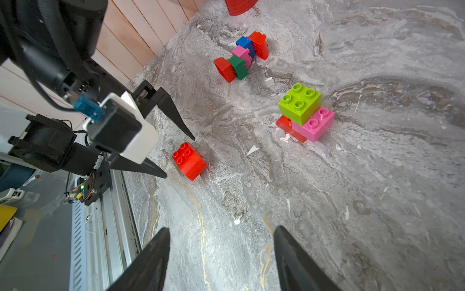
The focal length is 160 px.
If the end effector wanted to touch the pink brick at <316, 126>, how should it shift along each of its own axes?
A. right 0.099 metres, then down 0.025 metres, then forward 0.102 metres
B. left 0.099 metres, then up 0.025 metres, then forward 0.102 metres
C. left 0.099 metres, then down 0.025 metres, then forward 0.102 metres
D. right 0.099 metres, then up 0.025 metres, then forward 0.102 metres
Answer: D.
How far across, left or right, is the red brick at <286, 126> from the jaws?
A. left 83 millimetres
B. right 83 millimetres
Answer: B.
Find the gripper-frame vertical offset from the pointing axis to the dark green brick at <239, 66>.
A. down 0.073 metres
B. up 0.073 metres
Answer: B.
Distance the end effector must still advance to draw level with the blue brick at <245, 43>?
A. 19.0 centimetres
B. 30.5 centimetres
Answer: B.
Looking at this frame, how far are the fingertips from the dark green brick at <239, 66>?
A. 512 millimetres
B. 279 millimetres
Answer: B.
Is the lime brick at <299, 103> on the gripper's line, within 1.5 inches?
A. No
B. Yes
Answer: A.
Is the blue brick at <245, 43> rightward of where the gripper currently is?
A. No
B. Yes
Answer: B.
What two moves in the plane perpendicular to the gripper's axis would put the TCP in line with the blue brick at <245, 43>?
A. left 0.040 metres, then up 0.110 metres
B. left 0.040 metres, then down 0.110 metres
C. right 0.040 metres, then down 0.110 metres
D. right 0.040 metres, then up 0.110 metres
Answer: D.
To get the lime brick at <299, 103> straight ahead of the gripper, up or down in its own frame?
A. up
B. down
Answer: A.
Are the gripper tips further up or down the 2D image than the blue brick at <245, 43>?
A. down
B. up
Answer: A.
